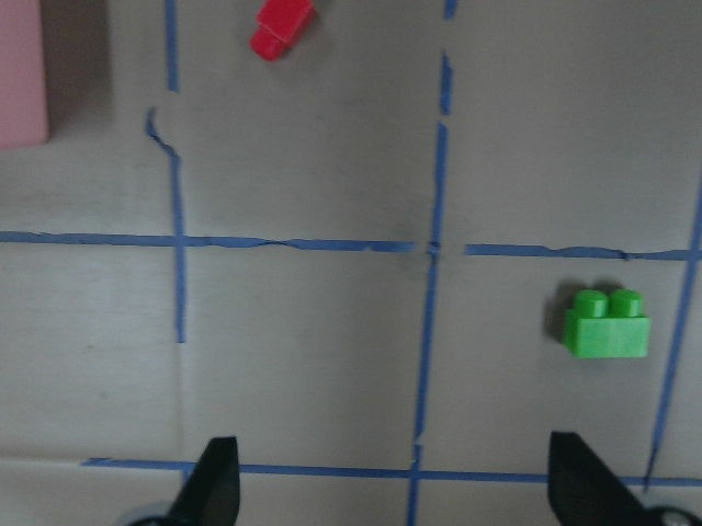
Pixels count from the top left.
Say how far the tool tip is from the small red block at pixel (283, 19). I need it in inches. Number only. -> 14.1
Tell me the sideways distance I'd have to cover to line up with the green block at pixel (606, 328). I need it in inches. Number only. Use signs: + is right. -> +8.4
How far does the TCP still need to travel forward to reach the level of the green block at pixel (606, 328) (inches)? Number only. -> 11.6
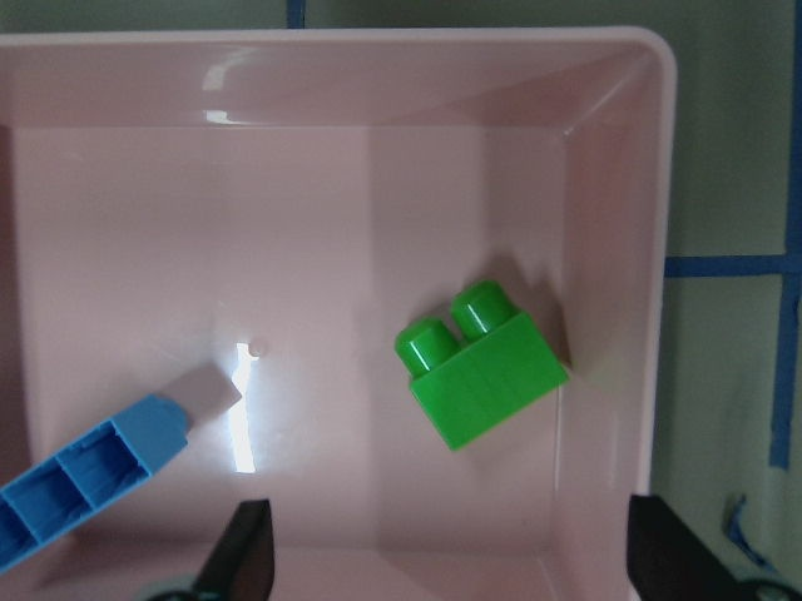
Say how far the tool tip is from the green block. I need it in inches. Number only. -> 4.3
